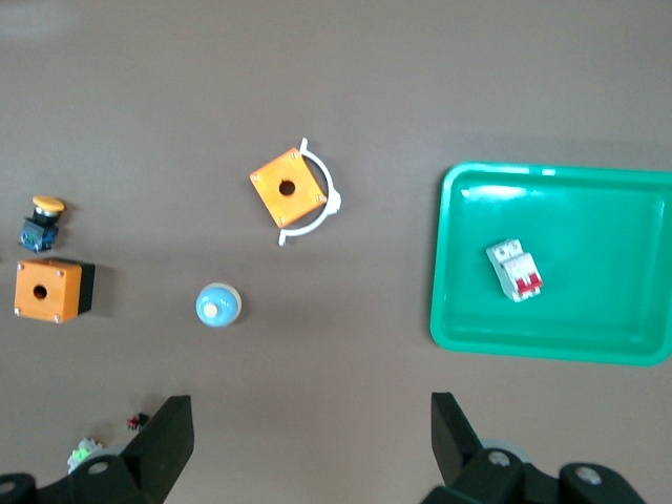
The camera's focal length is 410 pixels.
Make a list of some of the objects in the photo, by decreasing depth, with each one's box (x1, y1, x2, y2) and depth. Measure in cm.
- blue round knob: [195, 284, 242, 328]; 57.8 cm
- white curved plastic part: [278, 138, 341, 246]; 56.8 cm
- green plastic tray: [430, 162, 672, 365]; 56.3 cm
- orange square box: [15, 258, 94, 323]; 56.2 cm
- yellow push button switch: [250, 148, 327, 228]; 53.2 cm
- white circuit breaker: [486, 239, 543, 302]; 51.3 cm

